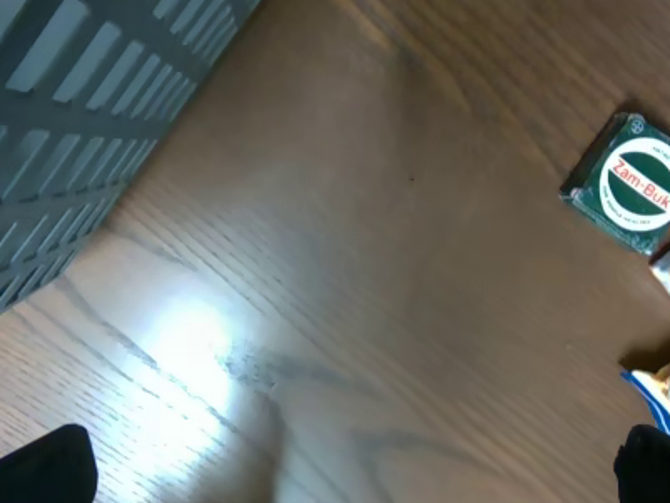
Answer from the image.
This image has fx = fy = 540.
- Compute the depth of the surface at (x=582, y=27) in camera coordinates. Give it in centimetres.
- About 33.6 centimetres.
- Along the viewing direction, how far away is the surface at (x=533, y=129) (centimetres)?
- About 34.2 centimetres.
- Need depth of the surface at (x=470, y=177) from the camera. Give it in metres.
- About 0.345 metres.
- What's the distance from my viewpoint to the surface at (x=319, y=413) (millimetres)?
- About 362 millimetres.
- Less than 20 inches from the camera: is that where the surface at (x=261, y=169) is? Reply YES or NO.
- YES.
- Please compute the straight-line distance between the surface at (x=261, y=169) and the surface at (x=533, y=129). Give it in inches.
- About 6.9 inches.
